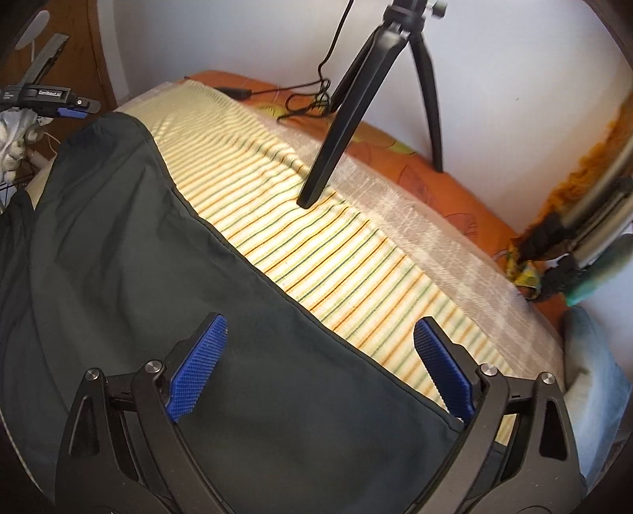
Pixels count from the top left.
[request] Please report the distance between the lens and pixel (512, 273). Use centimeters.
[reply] 17.0
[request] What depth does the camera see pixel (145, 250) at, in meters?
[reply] 0.135
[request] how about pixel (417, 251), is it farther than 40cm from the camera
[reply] no
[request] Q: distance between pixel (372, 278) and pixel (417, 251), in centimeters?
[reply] 4.5
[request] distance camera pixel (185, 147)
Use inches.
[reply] 8.2
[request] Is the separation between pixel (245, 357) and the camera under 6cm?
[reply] no
